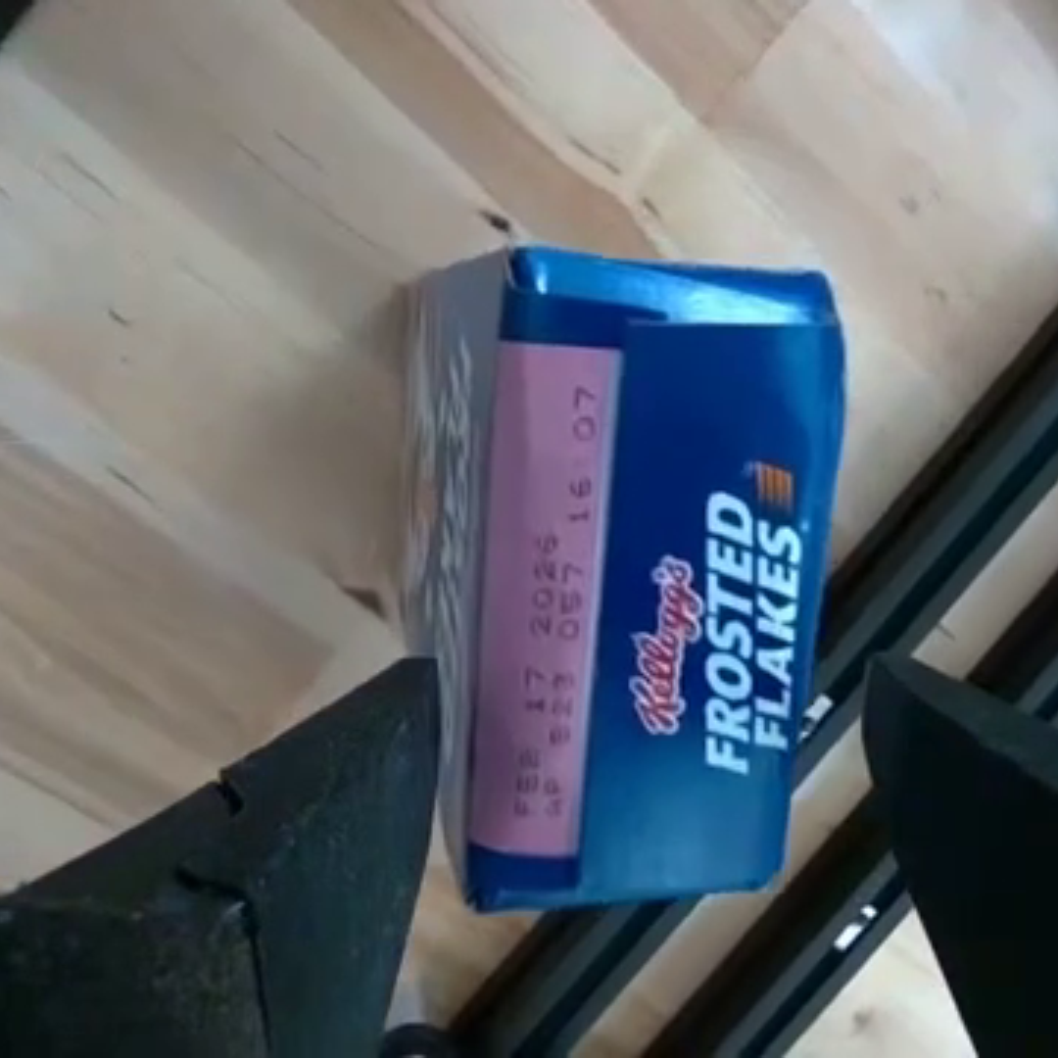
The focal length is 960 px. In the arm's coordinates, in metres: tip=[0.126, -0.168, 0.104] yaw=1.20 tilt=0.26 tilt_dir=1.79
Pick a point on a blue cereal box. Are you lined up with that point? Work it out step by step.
Blue cereal box: at (645, 574)
Spot straight below the gripper: (666, 690)
Error right in the picture ≈ -0.005 m
Error up in the picture ≈ 0.016 m
Picture right, in the arm's axes = (cos(yaw), sin(yaw)) = (cos(1.20), sin(1.20)) = (0.362, 0.932)
Picture up, in the arm's axes = (-sin(yaw), cos(yaw)) = (-0.932, 0.362)
Move = error right * picture right + error up * picture up = -0.005 * (0.362, 0.932) + 0.016 * (-0.932, 0.362) = (-0.017, 0.001) m
Target = tip + move = (0.126, -0.168) + (-0.017, 0.001) = (0.109, -0.167) m
Length of the move = sqrt((-0.017)^2 + 0.001^2) = 0.017 m
Lined up (within 0.02 m)? 0.017 < 0.02, so yes
